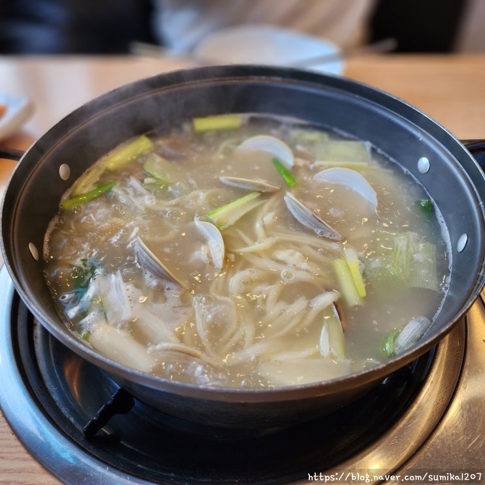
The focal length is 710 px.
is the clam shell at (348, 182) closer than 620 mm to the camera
Yes
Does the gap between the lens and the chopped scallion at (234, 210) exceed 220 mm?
Yes
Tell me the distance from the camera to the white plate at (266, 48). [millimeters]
Approximately 730 mm
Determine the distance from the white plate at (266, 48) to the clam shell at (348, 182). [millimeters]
Approximately 295 mm
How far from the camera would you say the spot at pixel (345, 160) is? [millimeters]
Approximately 505 mm
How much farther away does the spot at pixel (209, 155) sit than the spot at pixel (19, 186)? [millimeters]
Approximately 105 mm
